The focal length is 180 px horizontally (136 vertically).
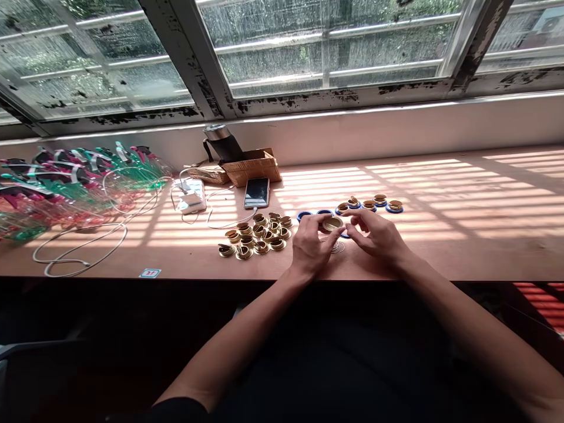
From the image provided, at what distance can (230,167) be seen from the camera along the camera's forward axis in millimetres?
629

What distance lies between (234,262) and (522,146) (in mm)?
1116

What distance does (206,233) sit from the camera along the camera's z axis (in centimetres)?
53.2

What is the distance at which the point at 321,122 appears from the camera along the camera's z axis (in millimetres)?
620

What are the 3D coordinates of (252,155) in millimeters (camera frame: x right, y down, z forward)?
(-93, -247, 626)

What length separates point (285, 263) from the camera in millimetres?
406

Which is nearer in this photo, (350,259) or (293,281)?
(293,281)

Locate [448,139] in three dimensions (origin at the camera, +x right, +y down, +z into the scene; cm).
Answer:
(59.4, -34.3, 59.8)

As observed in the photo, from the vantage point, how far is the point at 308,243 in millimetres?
327

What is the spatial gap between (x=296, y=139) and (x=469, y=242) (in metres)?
0.64

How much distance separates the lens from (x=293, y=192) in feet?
2.05

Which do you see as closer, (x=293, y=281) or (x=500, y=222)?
(x=293, y=281)

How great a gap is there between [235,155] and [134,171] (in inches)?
18.69

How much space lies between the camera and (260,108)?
0.68 metres

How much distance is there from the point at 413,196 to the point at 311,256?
1.287ft

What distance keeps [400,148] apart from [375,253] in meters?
0.60

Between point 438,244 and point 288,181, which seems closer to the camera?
point 438,244

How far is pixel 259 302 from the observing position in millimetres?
316

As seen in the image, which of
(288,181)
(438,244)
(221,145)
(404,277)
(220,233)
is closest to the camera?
(404,277)

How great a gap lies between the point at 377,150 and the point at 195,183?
71.3 cm

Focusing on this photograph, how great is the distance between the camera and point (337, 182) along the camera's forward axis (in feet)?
2.04

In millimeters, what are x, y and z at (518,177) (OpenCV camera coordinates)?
(691, -133, 466)

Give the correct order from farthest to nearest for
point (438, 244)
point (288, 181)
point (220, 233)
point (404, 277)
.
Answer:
point (288, 181) → point (220, 233) → point (438, 244) → point (404, 277)
